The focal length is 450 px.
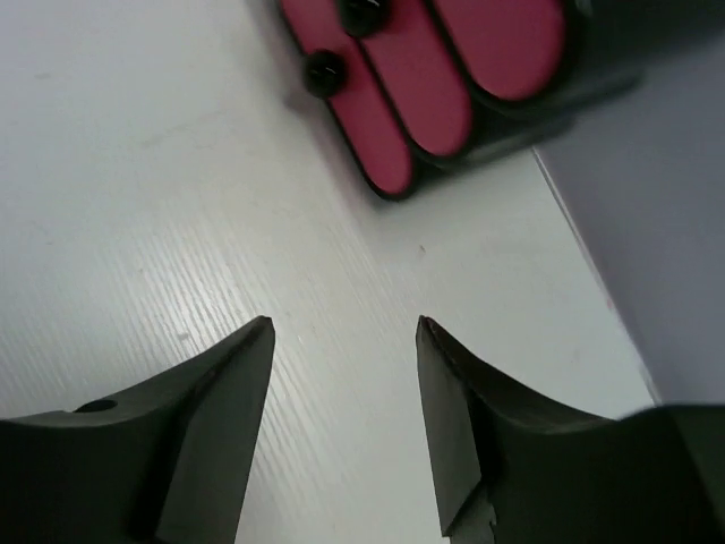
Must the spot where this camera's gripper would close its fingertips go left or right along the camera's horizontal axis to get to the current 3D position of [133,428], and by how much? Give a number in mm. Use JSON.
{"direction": "left", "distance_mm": 26}

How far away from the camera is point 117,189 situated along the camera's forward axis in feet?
0.833

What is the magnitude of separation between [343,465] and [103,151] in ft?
0.776

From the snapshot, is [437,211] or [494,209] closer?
[437,211]

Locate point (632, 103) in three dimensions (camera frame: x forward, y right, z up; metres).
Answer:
(0.362, 0.223, 0.145)

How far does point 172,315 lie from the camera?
252 mm

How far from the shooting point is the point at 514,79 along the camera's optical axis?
20.1 centimetres

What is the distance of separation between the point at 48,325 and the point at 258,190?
0.141 meters

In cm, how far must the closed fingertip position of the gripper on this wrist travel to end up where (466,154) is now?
14.5

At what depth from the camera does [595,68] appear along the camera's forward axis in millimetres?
198

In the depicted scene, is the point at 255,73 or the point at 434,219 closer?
the point at 255,73

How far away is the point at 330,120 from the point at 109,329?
204 mm

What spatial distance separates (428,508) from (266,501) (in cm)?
11.1

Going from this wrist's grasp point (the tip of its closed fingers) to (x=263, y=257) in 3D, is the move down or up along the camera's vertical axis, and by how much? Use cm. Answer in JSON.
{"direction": "up", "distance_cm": 3.0}

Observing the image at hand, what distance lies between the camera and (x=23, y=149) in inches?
9.36

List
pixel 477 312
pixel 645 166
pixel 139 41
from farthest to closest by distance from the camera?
1. pixel 645 166
2. pixel 477 312
3. pixel 139 41

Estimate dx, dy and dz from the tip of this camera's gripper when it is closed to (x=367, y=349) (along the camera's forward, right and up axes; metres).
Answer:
(0.151, 0.009, -0.031)

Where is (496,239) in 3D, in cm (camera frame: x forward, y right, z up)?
(37.5, 11.3, 3.3)

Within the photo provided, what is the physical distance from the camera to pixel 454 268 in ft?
1.145

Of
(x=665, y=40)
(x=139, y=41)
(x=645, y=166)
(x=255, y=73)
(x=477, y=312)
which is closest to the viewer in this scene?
(x=665, y=40)

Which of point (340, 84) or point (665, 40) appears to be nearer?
point (665, 40)

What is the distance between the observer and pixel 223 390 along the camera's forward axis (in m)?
0.100

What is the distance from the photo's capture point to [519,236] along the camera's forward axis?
0.387 m

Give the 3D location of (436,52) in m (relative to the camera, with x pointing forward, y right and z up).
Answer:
(0.228, 0.038, 0.117)

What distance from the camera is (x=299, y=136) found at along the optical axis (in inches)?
12.36

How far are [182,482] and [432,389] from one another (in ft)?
0.231

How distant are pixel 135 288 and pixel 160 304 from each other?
0.052 ft
